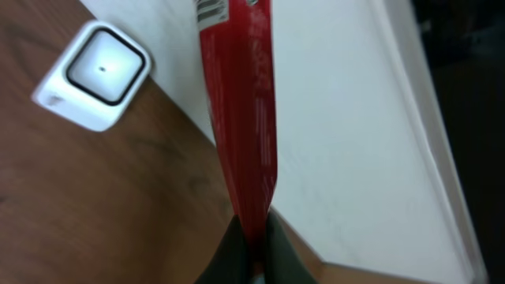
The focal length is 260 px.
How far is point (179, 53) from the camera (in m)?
0.381
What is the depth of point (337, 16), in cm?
26.0
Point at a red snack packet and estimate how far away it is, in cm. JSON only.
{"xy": [233, 20], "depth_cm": 7.4}
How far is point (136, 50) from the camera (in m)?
0.335
